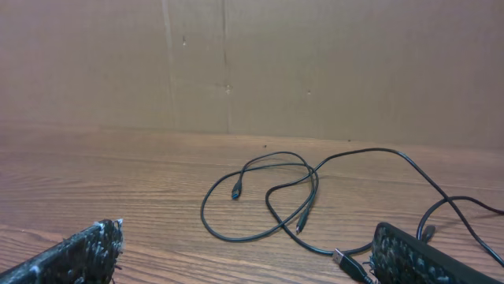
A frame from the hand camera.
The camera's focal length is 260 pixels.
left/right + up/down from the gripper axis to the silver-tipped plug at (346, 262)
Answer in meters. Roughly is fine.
0.11 m to the right / 0.18 m down

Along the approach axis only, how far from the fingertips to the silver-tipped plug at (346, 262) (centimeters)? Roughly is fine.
About 14 cm

